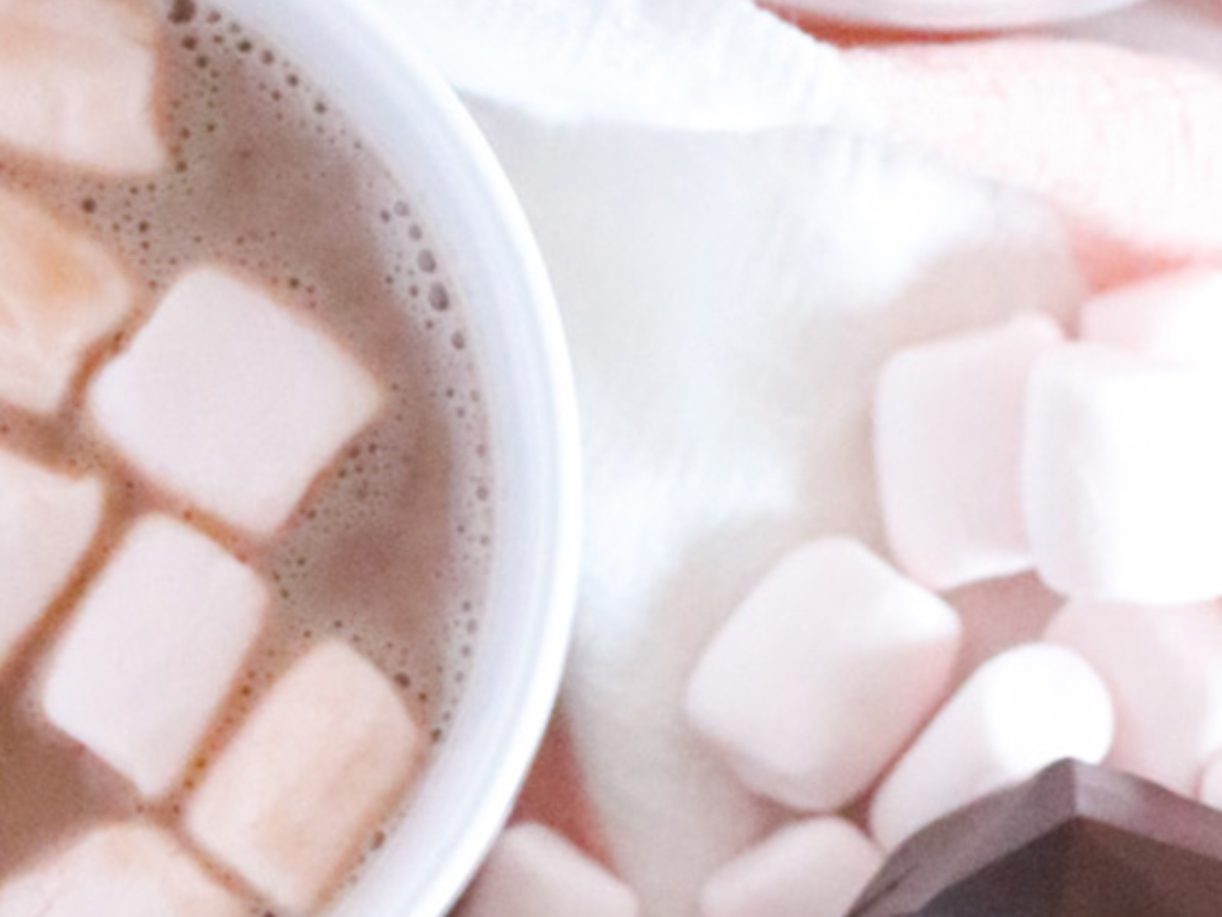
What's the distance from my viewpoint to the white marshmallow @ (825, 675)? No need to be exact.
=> Close to 46 cm.
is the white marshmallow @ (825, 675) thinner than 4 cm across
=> yes
